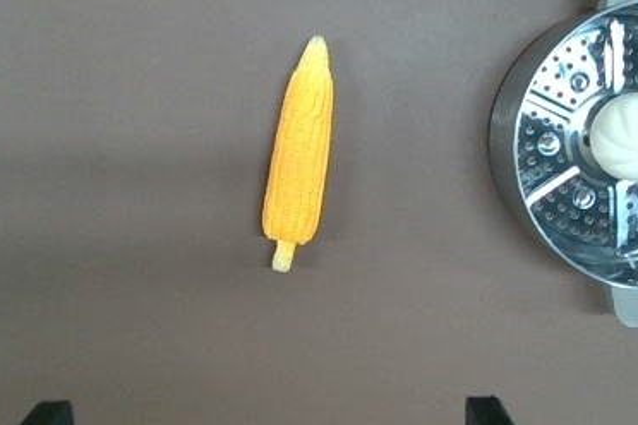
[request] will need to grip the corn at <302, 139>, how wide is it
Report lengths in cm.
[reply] About 4.7 centimeters
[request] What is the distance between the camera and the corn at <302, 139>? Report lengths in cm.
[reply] About 55.8 centimeters
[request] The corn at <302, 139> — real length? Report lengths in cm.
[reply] About 20.7 centimeters
